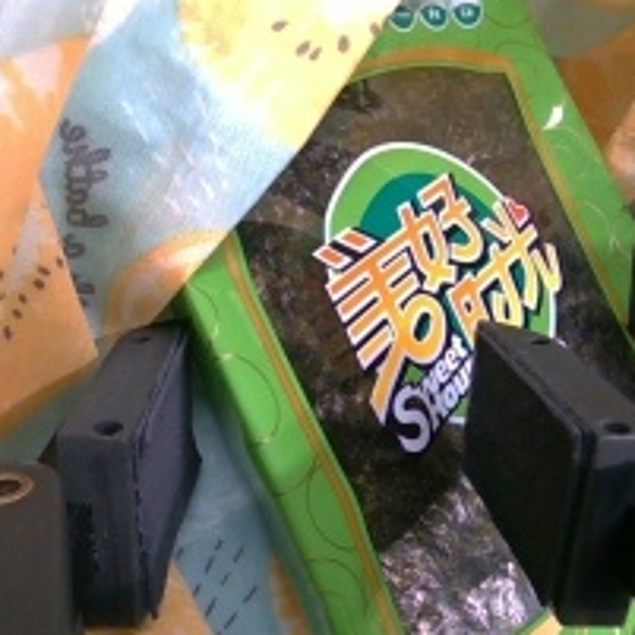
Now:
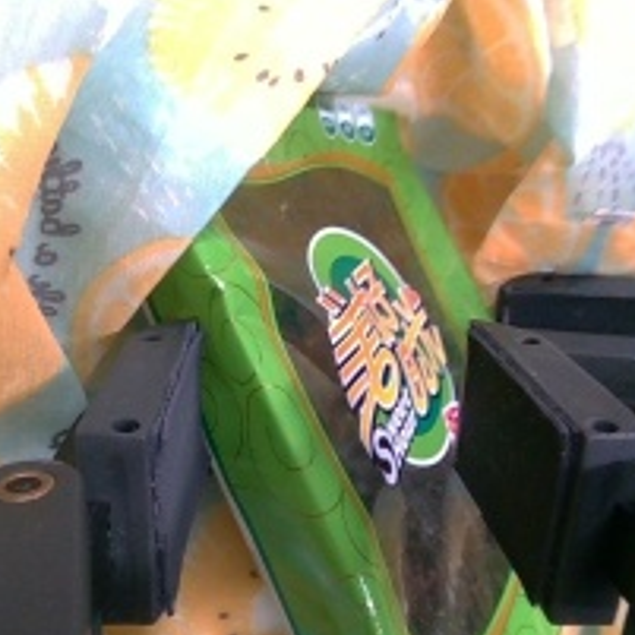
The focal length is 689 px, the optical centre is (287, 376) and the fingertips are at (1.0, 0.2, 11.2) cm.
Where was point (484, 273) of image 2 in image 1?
[625, 159]
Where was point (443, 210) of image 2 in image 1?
[576, 87]
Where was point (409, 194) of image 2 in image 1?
[533, 76]
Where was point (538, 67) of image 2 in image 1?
out of view
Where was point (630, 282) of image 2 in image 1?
out of view
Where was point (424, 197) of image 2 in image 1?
[554, 75]
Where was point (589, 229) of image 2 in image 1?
out of view
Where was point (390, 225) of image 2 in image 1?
[497, 123]
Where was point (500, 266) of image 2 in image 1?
out of view
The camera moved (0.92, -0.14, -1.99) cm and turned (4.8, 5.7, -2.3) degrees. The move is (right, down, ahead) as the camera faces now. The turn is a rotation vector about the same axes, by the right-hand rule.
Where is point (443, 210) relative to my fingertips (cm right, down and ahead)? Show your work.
In image 1: (576, 87)
Lens distortion: small
With the camera's turn undone = (576, 87) rotated by (-4.8, -5.7, 2.3) degrees = (501, 171)
Shift in x = 501 - 443 = 58 px
Pixels from centre = 501 - 287 = 214 px
Depth = (focal length · move right - pixels from centre · move ahead) / shift = (689 · 0.92 - 214 · (-1.99)) / 58 = (633.88 - (-425.86)) / 58 = 1059.74 / 58 = 18.3 cm
Right of the camera = (x - centre x) · depth / focal length = (443 - 287) · 18.3 / 689 = 4.1 cm
Down from the camera = (y - centre y) · depth / focal length = (210 - 376) · 18.3 / 689 = -4.4 cm
Offset = (right, down, depth) - fingertips = (4.1, -4.4, 18.3) - (1.0, 0.2, 11.2) = (3.1, -4.6, 7.1) cm
Is that point where the fingertips would close? no
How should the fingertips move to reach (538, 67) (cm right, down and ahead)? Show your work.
In image 1: out of view, so can't triangulate
Estimated depth ≈ 14.8 cm
Right of the camera = (x - centre x) · depth / focal length = (538 - 287) · 14.8 / 689 = 5.4 cm
Down from the camera = (y - centre y) · depth / focal length = (67 - 376) · 14.8 / 689 = -6.6 cm
Offset = (right, down, depth) - fingertips = (5.4, -6.6, 14.8) - (1.0, 0.2, 11.2) = (4.4, -6.8, 3.6) cm
Is that point where the fingertips would close? no
